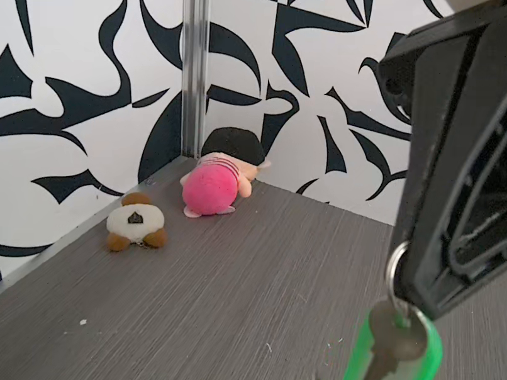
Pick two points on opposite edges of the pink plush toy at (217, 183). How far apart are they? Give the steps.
Physical size ≈ 17.3 cm
Edges: (197, 216), (250, 132)
Apparent size = √((250 − 197)² + (216 − 132)²) = 99 px
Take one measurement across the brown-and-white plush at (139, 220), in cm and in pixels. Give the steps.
Physical size ≈ 7.7 cm
Edges: (106, 224), (163, 218)
Apparent size = √((163 − 106)² + (224 − 218)²) = 57 px
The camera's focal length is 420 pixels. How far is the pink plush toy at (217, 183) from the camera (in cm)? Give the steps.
Depth = focal length × physical size ÷ apparent size = 420 × 17.3 ÷ 99 = 73.4 cm
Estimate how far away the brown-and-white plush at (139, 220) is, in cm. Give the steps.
Depth = focal length × physical size ÷ apparent size = 420 × 7.7 ÷ 57 = 56.7 cm
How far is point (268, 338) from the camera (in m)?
0.507
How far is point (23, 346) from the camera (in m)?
0.444
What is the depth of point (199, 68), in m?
0.816
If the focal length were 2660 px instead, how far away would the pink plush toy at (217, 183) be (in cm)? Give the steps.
Depth = focal length × physical size ÷ apparent size = 2660 × 17.3 ÷ 99 = 464.8 cm
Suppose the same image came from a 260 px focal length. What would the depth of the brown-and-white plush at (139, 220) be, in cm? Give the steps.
Depth = focal length × physical size ÷ apparent size = 260 × 7.7 ÷ 57 = 35.1 cm
